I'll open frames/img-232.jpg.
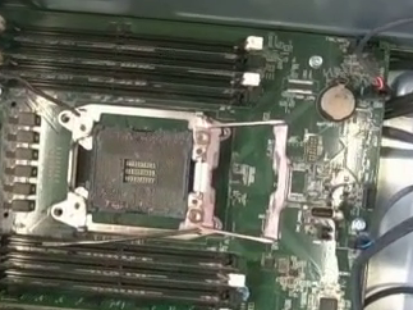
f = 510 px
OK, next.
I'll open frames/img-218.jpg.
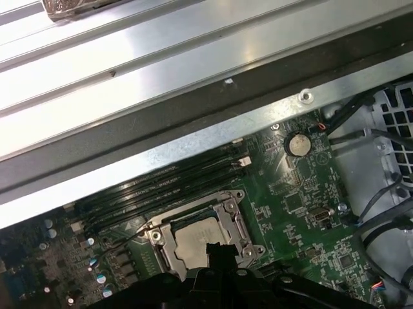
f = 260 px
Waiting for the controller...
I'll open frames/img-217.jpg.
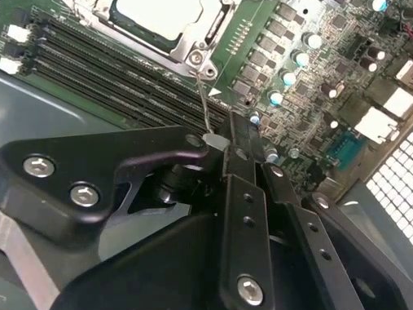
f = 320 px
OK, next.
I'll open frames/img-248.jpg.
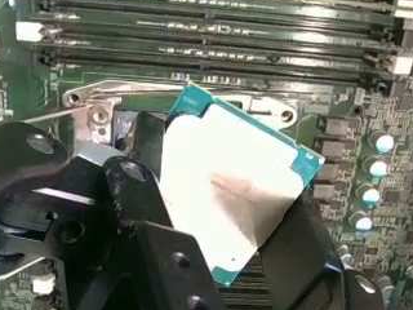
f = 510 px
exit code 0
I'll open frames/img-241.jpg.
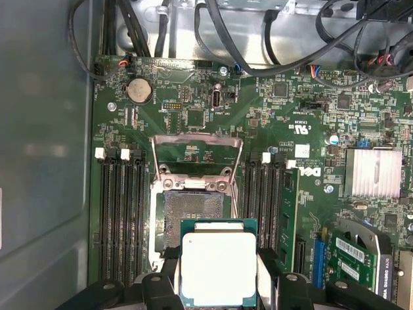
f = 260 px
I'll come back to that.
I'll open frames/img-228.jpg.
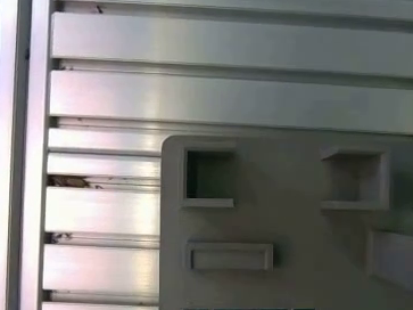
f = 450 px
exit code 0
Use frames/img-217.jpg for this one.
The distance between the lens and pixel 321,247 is 8 centimetres.
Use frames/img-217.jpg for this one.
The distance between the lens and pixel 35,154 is 7 centimetres.
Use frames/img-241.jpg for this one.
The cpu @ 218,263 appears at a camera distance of 14 centimetres.
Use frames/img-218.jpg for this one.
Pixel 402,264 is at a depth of 27 centimetres.
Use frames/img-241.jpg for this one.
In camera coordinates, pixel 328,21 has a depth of 25 centimetres.
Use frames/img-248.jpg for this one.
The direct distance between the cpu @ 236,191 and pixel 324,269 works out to 3 centimetres.
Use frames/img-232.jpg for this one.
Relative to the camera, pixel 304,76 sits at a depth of 32 centimetres.
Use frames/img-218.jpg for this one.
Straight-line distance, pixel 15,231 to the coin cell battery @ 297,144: 26 centimetres.
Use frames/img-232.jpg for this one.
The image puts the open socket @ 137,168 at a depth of 30 centimetres.
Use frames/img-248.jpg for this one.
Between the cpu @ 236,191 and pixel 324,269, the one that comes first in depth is pixel 324,269.
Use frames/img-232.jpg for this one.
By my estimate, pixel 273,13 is 30 centimetres from the camera.
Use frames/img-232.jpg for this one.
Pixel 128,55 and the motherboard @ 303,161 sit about 12 centimetres from each other.
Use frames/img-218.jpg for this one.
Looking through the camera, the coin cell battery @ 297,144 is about 23 centimetres away.
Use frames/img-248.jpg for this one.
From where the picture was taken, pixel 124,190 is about 10 centimetres away.
